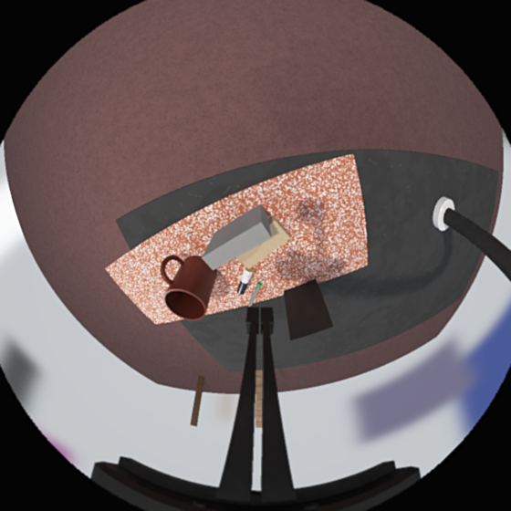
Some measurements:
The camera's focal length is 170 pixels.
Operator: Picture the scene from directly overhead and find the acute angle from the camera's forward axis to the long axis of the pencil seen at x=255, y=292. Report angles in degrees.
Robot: 17
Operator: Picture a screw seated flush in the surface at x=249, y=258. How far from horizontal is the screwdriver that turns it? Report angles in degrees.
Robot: 90
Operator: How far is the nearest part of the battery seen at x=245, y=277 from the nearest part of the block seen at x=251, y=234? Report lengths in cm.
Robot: 6.6
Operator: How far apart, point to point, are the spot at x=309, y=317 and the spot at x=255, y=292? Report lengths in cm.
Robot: 13.1
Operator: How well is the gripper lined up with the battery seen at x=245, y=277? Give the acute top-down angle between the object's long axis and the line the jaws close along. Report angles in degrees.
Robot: 72
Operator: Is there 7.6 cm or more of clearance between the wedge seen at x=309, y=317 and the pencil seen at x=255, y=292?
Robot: No.
